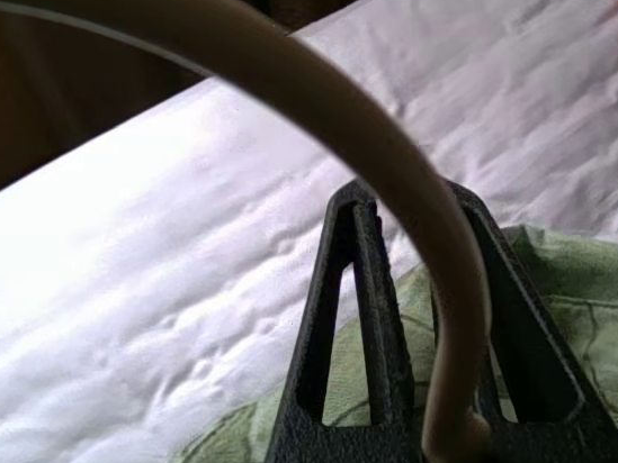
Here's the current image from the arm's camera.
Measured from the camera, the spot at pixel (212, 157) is 78.7 cm away.
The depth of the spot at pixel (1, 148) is 166.2 cm.
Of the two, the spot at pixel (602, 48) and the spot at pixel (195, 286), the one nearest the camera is the spot at pixel (195, 286).
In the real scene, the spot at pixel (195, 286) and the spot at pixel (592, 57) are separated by 52.1 cm, point to point.
